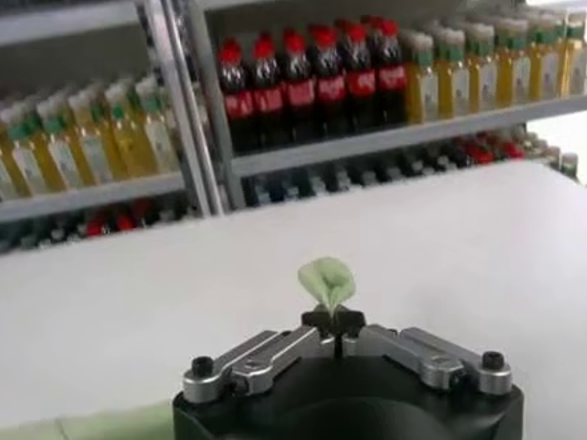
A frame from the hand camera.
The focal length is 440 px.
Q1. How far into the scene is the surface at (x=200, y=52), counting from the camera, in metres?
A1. 0.949

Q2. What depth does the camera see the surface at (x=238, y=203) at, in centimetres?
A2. 103.8

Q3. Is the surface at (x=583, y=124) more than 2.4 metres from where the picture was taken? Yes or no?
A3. No.

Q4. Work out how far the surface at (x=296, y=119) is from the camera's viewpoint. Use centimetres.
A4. 101.4

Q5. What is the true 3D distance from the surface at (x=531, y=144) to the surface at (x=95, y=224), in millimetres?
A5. 1180

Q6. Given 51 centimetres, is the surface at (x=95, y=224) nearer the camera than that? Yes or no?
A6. No.

